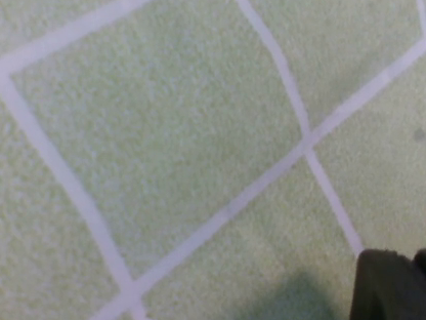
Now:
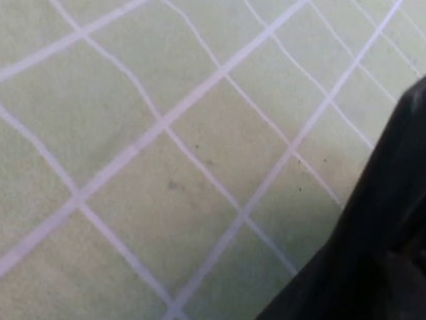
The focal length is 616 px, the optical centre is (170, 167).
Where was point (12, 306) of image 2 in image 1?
[208, 286]
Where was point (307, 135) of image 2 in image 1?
out of view
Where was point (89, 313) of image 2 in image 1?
[292, 305]
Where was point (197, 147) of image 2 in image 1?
out of view
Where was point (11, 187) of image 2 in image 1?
[234, 118]
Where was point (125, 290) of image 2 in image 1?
[337, 278]
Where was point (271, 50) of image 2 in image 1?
out of view
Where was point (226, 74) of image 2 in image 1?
out of view
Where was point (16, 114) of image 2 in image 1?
[259, 5]
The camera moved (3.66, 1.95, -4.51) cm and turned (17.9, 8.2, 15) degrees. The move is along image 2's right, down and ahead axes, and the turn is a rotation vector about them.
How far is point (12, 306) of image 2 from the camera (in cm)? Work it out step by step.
Same point in image 1: (208, 286)
Lens distortion: small
Without the rotation = (208, 286) rotated by (-17.9, -8.2, -15) degrees = (179, 499)
Parallax in y = 499 − 306 = 193 px
Pixels from centre = 499 − 167 = 332 px
Depth = (focal length × move down − pixels from centre × move ahead) ÷ parallax = (616 × 1.95 − 332 × (-4.51)) ÷ 193 = (1201.2 − (-1497.32)) ÷ 193 = 2698.52 ÷ 193 = 14.0 cm
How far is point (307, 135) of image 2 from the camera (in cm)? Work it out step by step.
Same point in image 1: out of view, so can't triangulate
Depth by eye ≈ 24.5 cm
